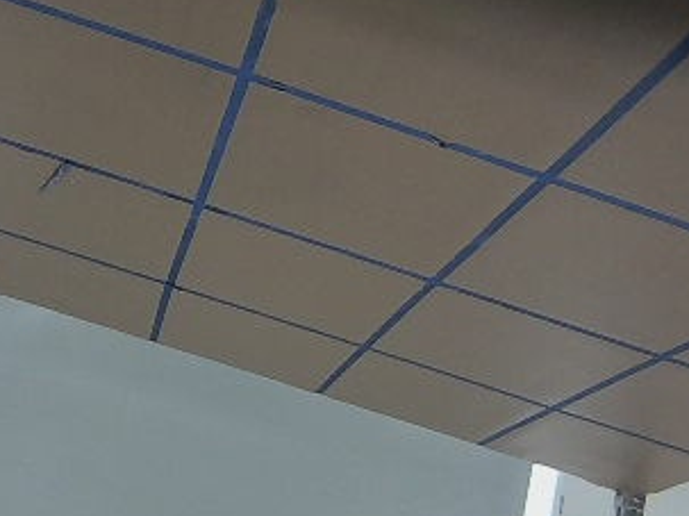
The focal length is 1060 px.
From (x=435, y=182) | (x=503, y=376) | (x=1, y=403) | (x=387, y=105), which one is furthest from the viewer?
(x=1, y=403)

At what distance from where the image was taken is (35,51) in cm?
80.5

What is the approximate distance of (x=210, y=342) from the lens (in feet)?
4.45

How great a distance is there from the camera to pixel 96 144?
0.93 metres

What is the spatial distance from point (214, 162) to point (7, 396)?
1647 mm

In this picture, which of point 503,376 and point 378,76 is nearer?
point 378,76

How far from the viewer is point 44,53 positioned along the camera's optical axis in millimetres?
805

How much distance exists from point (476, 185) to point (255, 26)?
0.23m

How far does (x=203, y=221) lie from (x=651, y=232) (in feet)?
1.35

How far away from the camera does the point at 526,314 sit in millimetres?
1055

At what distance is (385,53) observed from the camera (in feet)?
2.35

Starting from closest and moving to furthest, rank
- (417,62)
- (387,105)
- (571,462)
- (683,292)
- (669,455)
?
(417,62) → (387,105) → (683,292) → (669,455) → (571,462)

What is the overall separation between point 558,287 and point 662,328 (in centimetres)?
11.3

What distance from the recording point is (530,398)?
127.3 centimetres

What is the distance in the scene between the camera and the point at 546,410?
129.3cm

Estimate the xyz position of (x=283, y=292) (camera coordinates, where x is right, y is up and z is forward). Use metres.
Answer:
(-0.067, -0.037, 1.145)

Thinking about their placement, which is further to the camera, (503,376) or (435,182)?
(503,376)

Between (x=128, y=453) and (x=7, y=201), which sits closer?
(x=7, y=201)

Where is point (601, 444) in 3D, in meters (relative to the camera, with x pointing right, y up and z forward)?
(0.322, -0.236, 1.365)

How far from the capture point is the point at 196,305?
1.24 meters

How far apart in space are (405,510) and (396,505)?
24 millimetres

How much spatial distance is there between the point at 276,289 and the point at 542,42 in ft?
1.75

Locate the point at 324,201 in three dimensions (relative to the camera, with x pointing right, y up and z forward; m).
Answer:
(-0.018, 0.049, 0.927)
